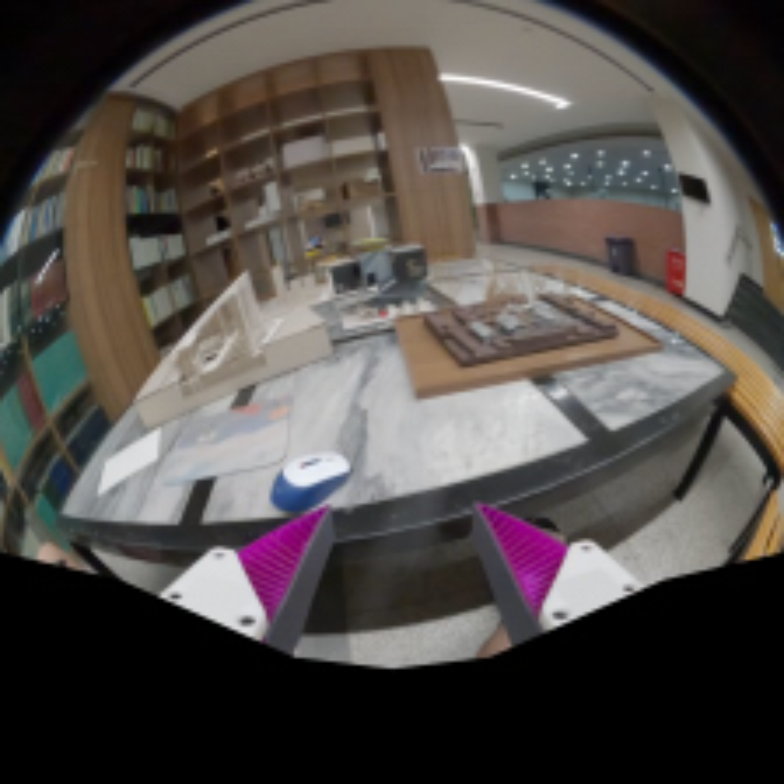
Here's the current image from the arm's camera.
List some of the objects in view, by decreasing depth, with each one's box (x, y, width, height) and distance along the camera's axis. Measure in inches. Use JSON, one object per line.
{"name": "black trash bin", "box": [606, 238, 31, 38], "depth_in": 120.6}
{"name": "book", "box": [150, 287, 25, 35], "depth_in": 76.2}
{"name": "white architectural model", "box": [136, 273, 196, 154], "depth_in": 25.3}
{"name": "brown architectural model", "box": [424, 294, 196, 74], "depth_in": 23.8}
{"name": "brown wooden board", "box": [396, 304, 266, 95], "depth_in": 22.8}
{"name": "mouse pad", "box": [161, 396, 133, 90], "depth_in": 19.6}
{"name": "blue and white computer mouse", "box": [270, 452, 80, 59], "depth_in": 13.5}

